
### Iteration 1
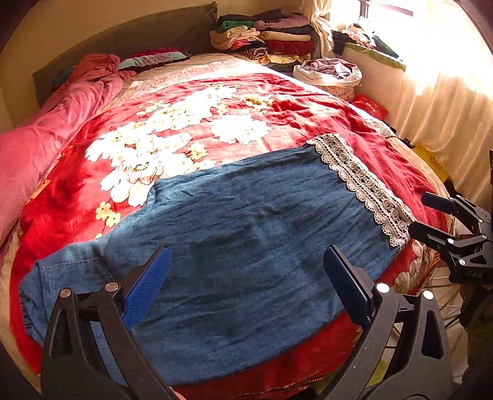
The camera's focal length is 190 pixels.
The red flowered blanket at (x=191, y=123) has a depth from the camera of 34.8 cm.
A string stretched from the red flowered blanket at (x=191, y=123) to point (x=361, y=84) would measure 168.9 cm.
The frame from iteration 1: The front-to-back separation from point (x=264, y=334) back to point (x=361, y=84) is 111.4 cm.
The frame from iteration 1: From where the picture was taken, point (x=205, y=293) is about 15.2 cm away.

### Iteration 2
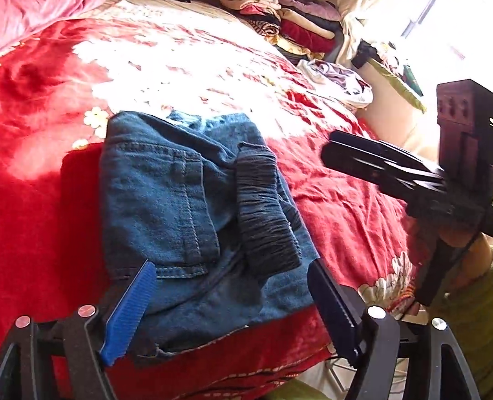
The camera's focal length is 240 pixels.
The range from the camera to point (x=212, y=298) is 13.5 cm.
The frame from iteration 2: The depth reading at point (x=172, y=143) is 18.1 cm.
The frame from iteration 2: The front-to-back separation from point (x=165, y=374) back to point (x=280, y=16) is 125.5 cm.
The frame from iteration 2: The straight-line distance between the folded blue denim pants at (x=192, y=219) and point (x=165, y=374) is 11.9 cm.
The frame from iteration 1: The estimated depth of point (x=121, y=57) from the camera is 106.5 cm.
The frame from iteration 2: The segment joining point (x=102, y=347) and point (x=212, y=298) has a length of 8.6 cm.
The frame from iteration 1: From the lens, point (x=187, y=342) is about 12.5 cm away.
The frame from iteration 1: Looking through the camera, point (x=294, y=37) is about 123.1 cm away.
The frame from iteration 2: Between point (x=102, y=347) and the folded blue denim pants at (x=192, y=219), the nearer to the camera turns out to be point (x=102, y=347).
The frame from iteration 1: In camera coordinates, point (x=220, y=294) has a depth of 15.2 cm.
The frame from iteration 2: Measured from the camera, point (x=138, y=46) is 36.3 cm away.
